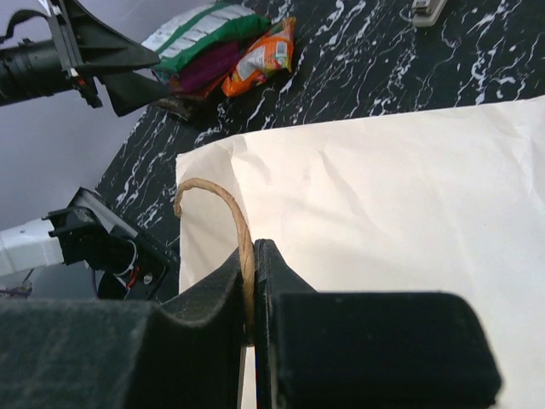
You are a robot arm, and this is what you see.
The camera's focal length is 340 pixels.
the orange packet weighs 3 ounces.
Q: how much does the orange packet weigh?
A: the orange packet weighs 3 ounces.
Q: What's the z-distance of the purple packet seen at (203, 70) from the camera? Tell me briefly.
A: Close to 59.5 centimetres.
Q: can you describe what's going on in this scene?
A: a black gripper in the foreground has a thin brown strip at its jaws, above a pale sheet on a dark marbled surface. a few colourful packets are piled near the edge of the surface. more black and white robot parts reach in from the left.
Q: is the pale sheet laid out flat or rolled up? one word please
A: flat
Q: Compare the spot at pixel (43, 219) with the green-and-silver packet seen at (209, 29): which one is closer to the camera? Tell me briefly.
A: The spot at pixel (43, 219) is the nearer one.
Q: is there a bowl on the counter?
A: no, there isn't one
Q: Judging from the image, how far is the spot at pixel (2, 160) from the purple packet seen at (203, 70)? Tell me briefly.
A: Roughly 45.1 centimetres.
